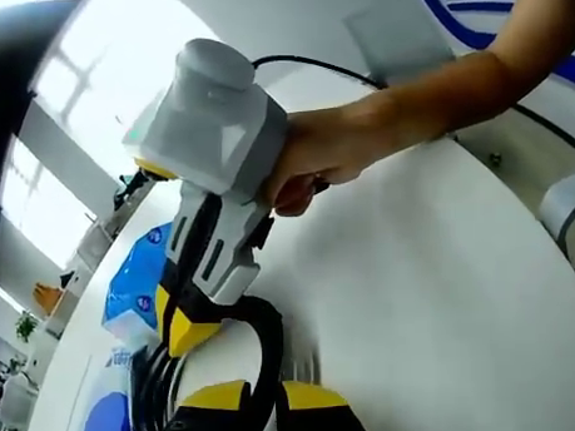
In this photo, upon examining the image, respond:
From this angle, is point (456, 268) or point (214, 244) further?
point (214, 244)

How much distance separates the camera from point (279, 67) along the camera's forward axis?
2.010m

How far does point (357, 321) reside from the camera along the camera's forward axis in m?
0.131

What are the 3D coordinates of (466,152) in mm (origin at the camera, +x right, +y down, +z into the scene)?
(140, -55, 170)

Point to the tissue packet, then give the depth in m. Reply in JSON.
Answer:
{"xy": [140, 276], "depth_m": 0.223}

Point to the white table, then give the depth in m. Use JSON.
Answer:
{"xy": [437, 303], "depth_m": 0.110}

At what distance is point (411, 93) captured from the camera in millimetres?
178

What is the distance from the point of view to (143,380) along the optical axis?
162 mm

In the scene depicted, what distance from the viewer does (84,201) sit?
2753 millimetres

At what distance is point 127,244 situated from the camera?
0.728m

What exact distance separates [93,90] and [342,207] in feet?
10.005

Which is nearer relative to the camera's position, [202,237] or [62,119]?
[202,237]

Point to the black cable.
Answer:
(268, 335)

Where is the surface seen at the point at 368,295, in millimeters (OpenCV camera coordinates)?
(46, 43, 139)

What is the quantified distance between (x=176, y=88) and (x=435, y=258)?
15.7 cm

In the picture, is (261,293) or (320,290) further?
(261,293)

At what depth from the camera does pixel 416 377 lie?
9.0cm

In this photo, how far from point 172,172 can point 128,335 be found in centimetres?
19.2

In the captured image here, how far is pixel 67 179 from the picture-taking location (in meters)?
2.544

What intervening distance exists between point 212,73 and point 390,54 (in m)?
1.281
